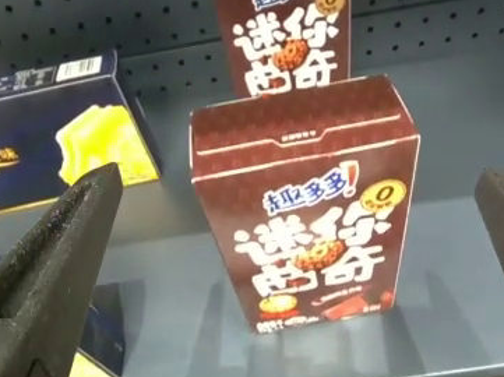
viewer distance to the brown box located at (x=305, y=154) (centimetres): 17.3
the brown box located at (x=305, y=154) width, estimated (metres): 0.086
